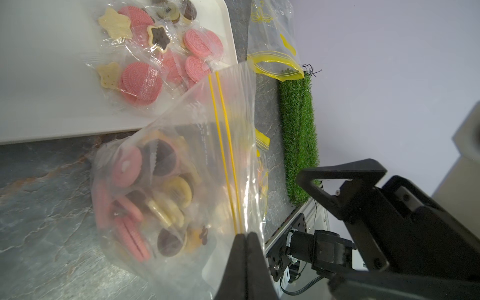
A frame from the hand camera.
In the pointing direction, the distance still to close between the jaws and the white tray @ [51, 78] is 11.1 cm.
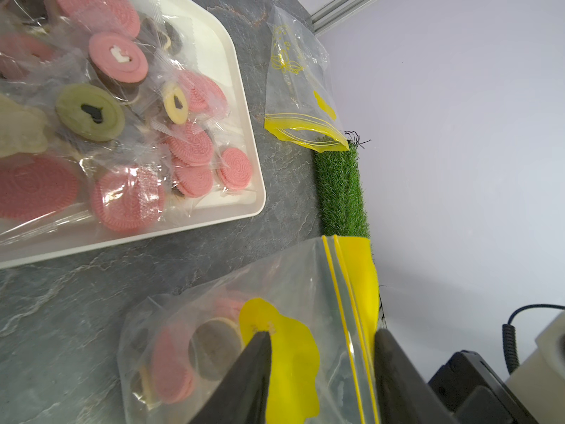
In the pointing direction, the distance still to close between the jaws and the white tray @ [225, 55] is 28.6 cm.
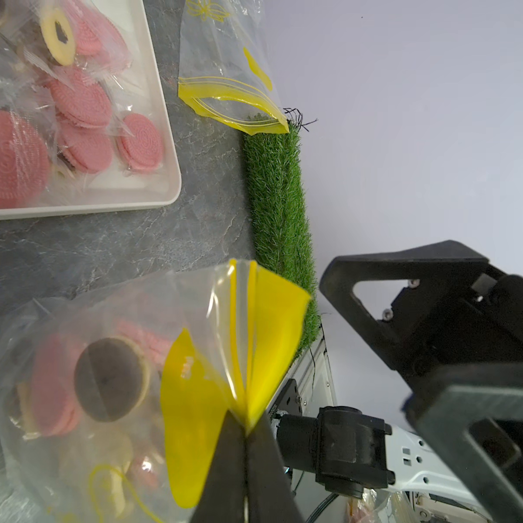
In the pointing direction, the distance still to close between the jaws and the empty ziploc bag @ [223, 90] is 32.5 cm.
